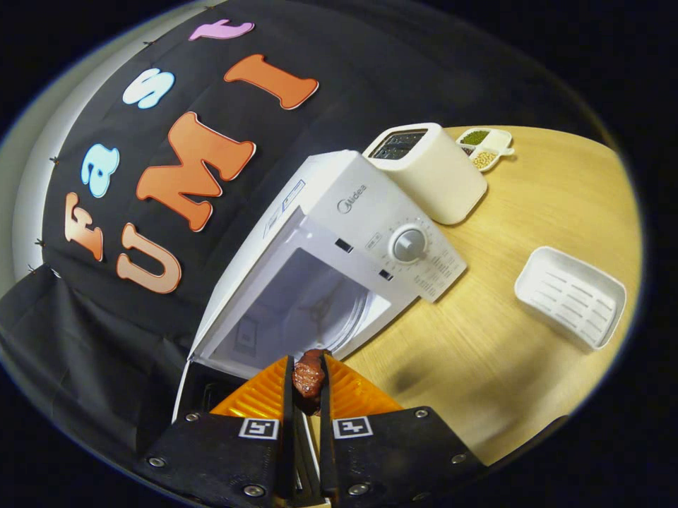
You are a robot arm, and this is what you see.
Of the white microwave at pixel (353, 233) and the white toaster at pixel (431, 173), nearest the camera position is the white microwave.
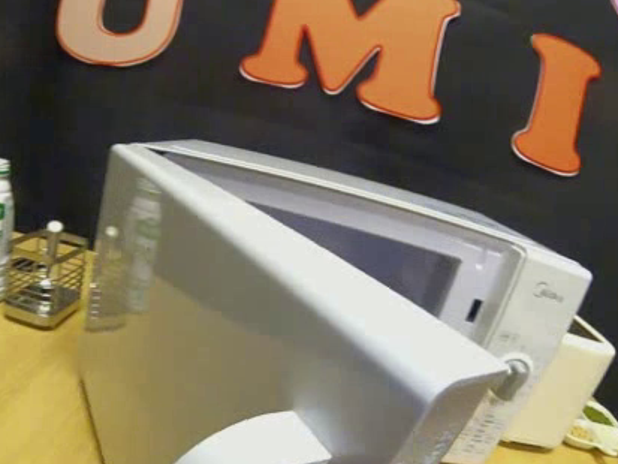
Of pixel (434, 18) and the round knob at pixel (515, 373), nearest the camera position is the round knob at pixel (515, 373).
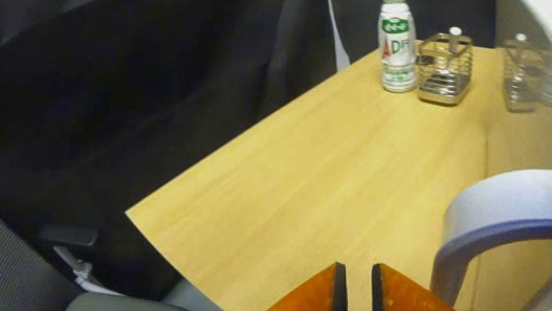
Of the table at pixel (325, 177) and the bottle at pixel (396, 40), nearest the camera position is the table.
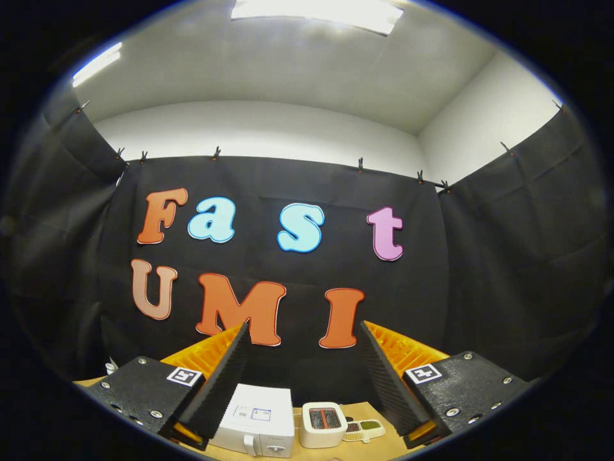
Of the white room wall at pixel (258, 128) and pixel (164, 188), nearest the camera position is pixel (164, 188).
